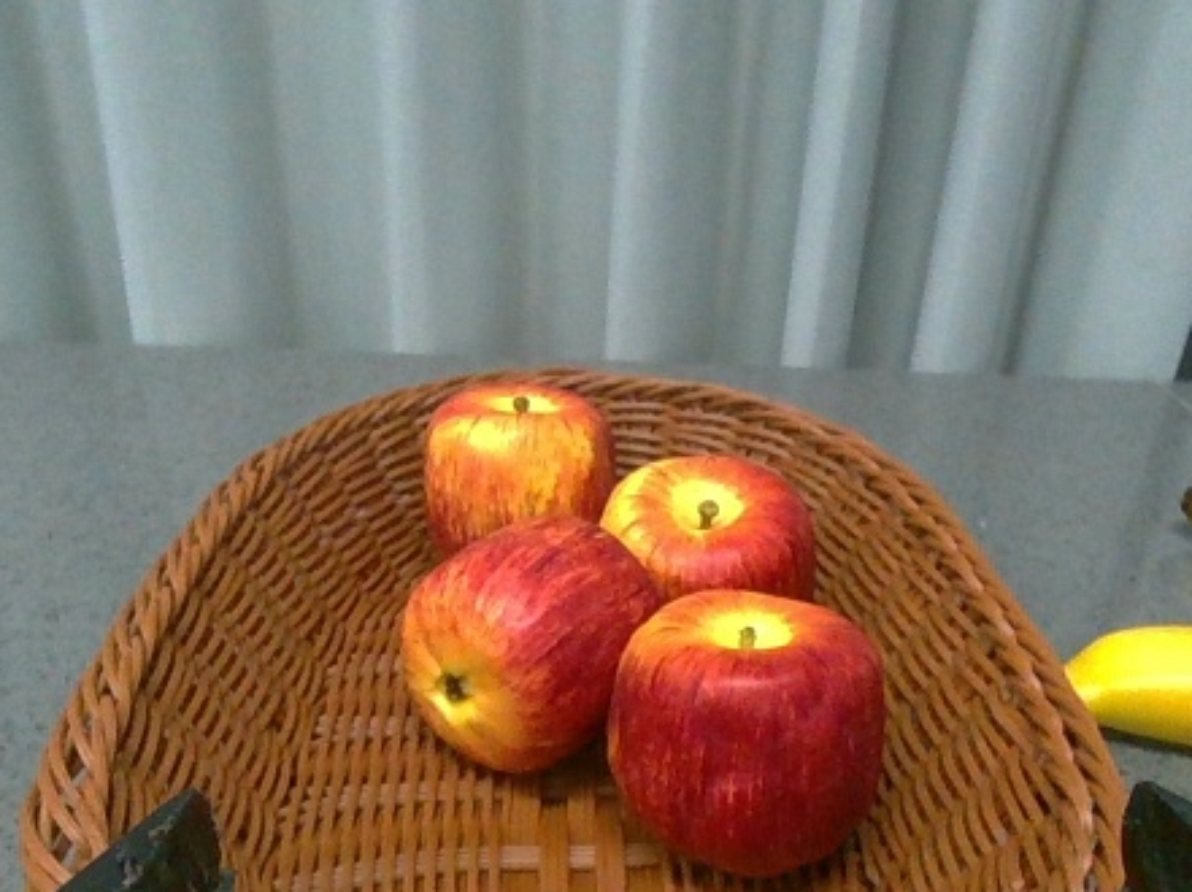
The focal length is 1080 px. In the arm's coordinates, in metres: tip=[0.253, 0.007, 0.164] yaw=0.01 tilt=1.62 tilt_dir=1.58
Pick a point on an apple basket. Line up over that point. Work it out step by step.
Apple basket: at (125, 696)
Going straight down, the gripper lands: below the image
Gap right in the image ≈ -0.108 m
Gap up in the image ≈ 0.134 m
Image right, in the arm's axes = (cos(yaw), sin(yaw)) = (cos(0.01), sin(0.01)) = (1.000, 0.010)
Image up, in the arm's axes = (-sin(yaw), cos(yaw)) = (-0.010, 1.000)
Move = gap right × image right + gap up × image up = -0.108 × (1.000, 0.010) + 0.134 × (-0.010, 1.000) = (-0.109, 0.133) m
Goal = tip + move = (0.253, 0.007) + (-0.109, 0.133) = (0.144, 0.140) m
Length of the move = √((-0.109)² + 0.133²) = 0.172 m
Lined up already (within 0.02 m)? 0.172 ≥ 0.02, so no
